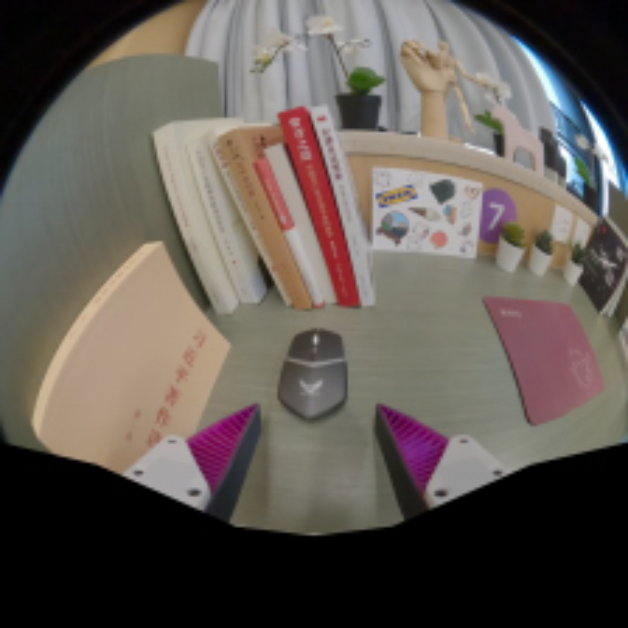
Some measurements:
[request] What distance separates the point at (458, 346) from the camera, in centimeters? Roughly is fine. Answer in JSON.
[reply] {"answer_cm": 26}
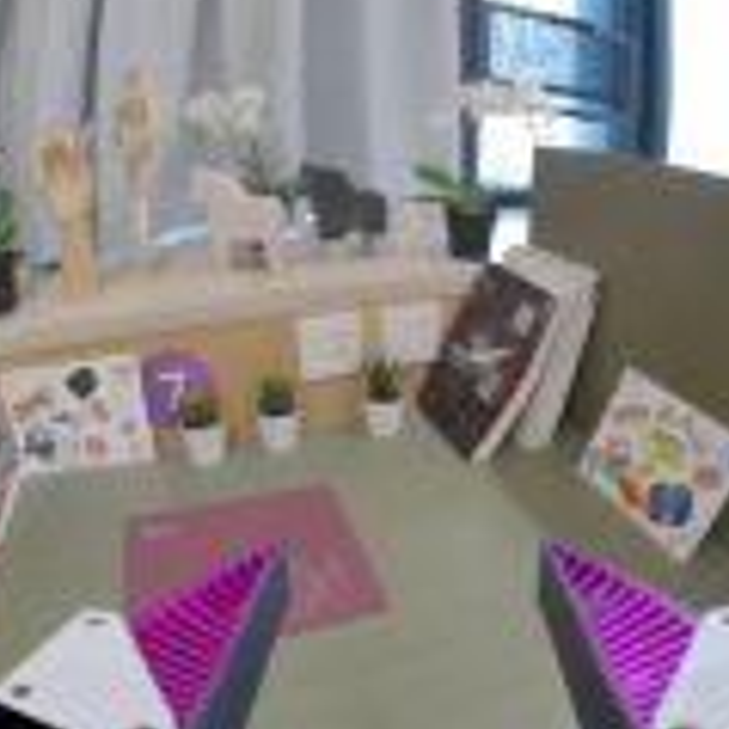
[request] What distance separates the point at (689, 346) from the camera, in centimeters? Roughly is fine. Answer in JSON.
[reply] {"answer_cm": 52}
